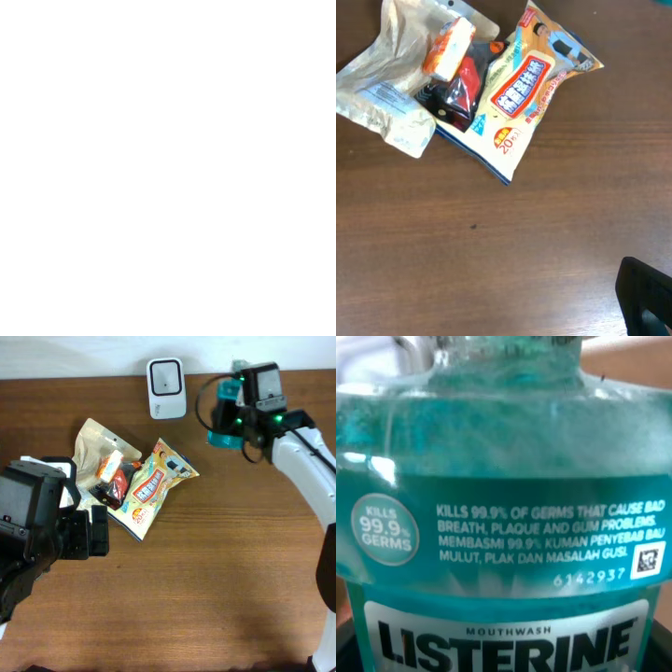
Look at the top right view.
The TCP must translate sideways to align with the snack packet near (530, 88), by 7.7 centimetres right.
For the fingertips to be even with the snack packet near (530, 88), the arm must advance 32.5 centimetres.
